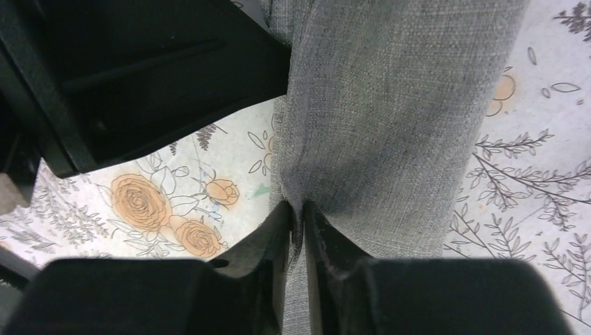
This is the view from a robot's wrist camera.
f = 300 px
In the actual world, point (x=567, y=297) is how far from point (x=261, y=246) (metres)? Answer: About 0.160 m, straight-line.
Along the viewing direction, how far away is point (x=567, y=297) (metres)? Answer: I'd say 0.148 m.
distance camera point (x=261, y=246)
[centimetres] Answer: About 8.9 cm.
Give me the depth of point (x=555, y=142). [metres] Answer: The camera is 0.121 m from point (x=555, y=142).
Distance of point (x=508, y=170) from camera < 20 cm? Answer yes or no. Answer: Yes.
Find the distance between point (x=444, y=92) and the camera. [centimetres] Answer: I'd estimate 11.7 cm.
